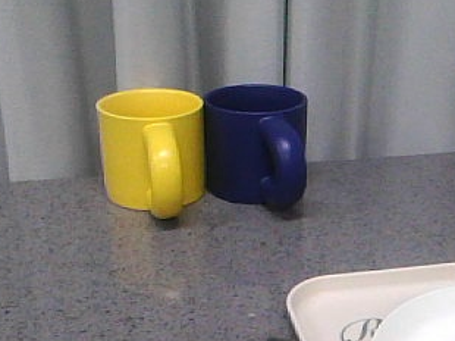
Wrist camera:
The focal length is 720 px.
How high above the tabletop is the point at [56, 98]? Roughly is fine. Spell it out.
Seven centimetres.
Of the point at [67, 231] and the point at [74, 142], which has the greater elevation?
The point at [74, 142].
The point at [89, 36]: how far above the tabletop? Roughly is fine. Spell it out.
Twelve centimetres.
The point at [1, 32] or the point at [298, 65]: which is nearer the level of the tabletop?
The point at [298, 65].
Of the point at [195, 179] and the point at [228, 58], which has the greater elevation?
The point at [228, 58].
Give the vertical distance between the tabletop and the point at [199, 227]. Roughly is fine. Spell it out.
Zero centimetres.
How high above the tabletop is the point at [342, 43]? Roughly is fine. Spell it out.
Eleven centimetres.
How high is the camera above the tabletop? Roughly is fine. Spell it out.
Twenty-five centimetres.
